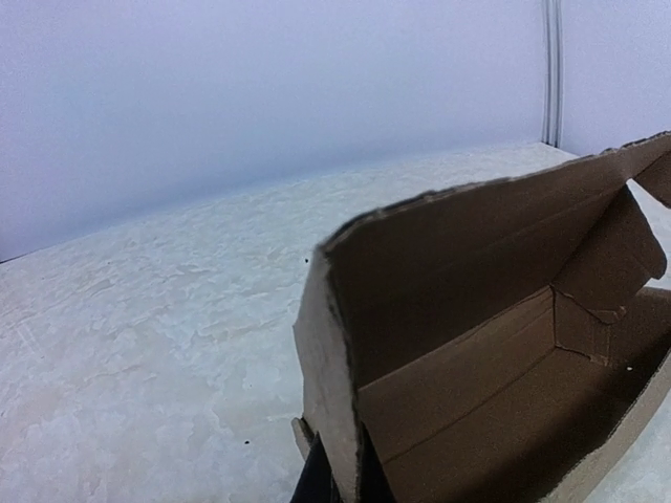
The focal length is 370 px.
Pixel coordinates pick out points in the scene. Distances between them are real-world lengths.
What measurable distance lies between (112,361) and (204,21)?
1.550ft

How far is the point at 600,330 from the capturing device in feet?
0.59

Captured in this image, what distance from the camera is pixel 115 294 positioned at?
0.34 metres

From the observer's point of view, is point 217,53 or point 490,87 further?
point 490,87

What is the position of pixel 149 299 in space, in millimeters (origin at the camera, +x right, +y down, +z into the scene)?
(-185, 46, 332)

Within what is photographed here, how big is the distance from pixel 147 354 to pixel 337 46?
1.658 ft

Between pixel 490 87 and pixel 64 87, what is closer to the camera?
pixel 64 87

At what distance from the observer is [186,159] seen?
54.2 centimetres

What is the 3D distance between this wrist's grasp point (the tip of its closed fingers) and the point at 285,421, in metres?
0.12

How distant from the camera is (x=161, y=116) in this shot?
0.50 m

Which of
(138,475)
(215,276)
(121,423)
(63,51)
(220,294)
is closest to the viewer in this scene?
(138,475)

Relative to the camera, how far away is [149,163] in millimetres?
527

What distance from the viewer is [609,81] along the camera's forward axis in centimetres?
50.6

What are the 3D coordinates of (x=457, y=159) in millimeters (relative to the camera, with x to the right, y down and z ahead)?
(203, -156, 589)

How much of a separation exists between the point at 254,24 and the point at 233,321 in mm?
439

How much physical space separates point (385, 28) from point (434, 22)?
9.5 centimetres

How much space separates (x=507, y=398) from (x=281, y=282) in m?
0.22

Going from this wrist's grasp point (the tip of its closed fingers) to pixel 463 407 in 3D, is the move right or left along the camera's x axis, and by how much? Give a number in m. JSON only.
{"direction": "right", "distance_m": 0.066}

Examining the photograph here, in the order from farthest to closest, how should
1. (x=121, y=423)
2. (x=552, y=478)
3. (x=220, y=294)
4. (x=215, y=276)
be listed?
(x=215, y=276), (x=220, y=294), (x=121, y=423), (x=552, y=478)

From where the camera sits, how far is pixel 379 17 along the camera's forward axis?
20.24 inches

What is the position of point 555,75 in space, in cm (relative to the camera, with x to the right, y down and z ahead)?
(45.8, -37.0, 62.3)

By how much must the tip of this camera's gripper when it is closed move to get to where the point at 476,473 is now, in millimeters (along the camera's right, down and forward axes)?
(69, 60, 59)

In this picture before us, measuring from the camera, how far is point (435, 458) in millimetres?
162

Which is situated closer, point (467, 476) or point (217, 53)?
point (467, 476)

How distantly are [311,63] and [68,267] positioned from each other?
1.540 feet

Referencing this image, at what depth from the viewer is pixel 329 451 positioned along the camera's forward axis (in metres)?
0.07

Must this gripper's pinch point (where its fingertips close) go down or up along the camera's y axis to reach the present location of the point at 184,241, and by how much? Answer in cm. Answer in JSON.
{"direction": "up", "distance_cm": 6.4}
